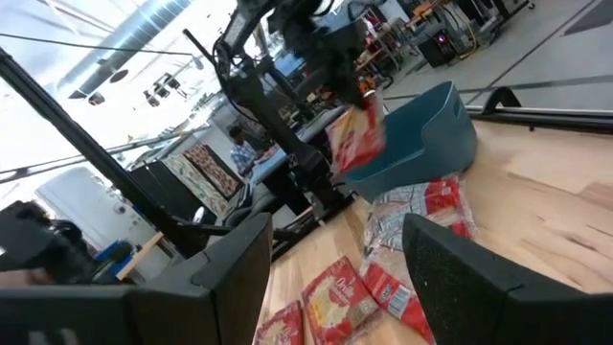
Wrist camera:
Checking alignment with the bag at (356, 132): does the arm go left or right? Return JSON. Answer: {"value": "right"}
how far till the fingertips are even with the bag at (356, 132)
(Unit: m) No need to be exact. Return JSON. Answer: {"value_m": 0.44}
